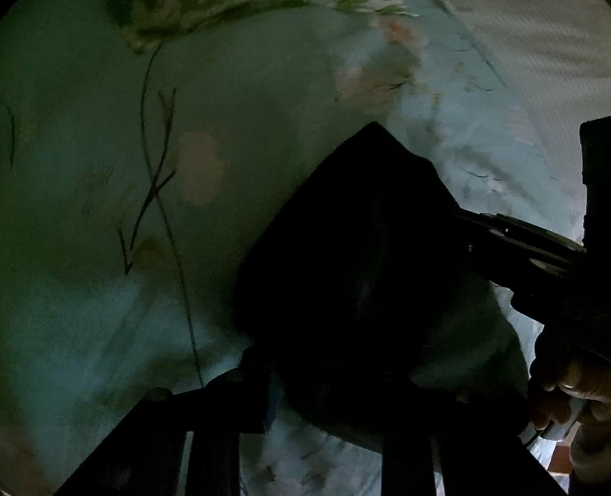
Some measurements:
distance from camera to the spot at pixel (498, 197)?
25.2 cm
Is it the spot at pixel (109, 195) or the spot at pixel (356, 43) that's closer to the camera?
the spot at pixel (109, 195)
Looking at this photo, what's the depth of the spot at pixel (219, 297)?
11.5 cm
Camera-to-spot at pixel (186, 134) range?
11.1 cm
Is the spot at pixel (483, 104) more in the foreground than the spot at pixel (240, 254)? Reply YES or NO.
NO
